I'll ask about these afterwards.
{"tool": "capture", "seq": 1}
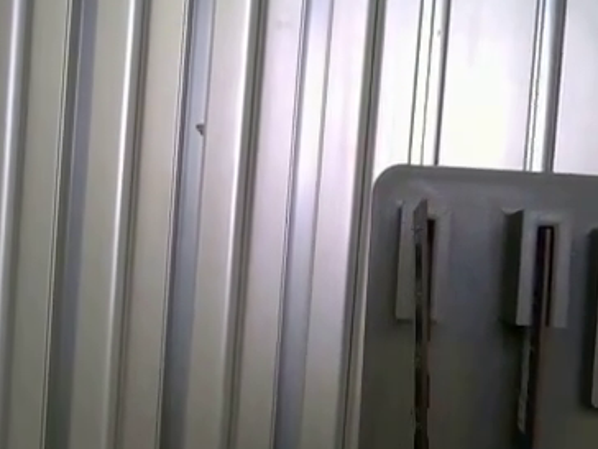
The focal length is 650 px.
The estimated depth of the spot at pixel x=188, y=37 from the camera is 9.2 inches.
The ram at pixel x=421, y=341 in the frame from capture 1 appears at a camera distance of 7.9 inches.
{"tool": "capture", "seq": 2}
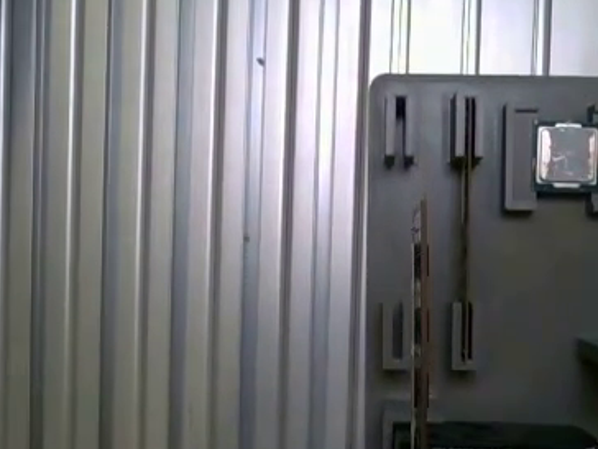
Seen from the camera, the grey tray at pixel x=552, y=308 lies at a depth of 13.3 inches.
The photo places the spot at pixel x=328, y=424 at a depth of 13.8 inches.
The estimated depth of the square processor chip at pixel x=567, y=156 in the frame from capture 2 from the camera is 13.1 inches.
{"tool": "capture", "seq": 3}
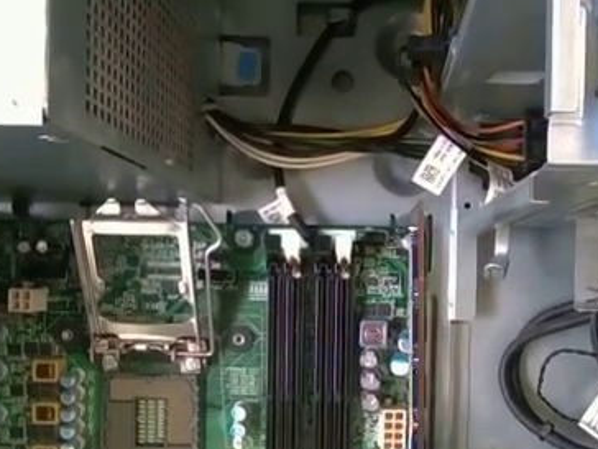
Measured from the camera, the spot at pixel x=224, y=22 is 12.0 inches away.
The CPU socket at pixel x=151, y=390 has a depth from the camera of 11.1 inches.
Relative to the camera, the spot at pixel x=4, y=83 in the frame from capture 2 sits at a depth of 15.2 inches.
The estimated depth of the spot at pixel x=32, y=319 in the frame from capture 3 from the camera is 11.5 inches.
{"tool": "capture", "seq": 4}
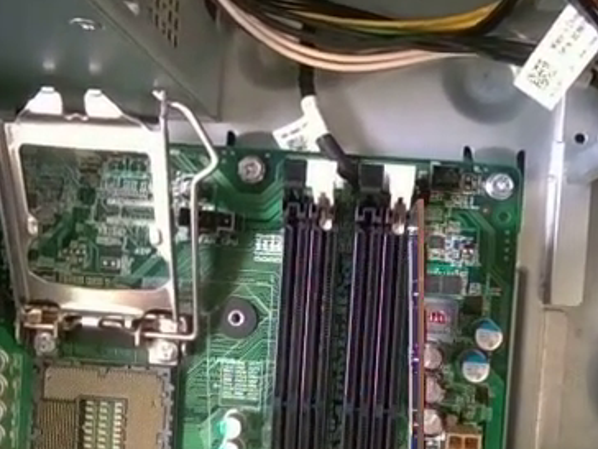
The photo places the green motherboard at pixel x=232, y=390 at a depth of 7.5 inches.
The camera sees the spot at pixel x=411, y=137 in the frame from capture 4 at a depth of 7.9 inches.
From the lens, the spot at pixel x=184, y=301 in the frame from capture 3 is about 11.2 inches away.
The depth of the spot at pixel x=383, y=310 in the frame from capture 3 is 10.8 inches.
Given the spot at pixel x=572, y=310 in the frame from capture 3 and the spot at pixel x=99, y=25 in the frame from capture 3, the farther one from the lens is the spot at pixel x=572, y=310 in the frame from capture 3.
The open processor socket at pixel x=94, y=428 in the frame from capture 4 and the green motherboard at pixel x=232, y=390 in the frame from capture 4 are 1.7 inches apart.
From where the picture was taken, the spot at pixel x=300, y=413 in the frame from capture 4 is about 7.2 inches away.
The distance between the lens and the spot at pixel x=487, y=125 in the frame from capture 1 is 8.7 inches.
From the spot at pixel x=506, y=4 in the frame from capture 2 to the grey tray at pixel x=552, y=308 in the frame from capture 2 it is 6.6 inches.
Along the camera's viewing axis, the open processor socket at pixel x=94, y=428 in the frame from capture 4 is 7.6 inches out.
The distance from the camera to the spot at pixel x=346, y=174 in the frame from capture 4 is 7.0 inches.
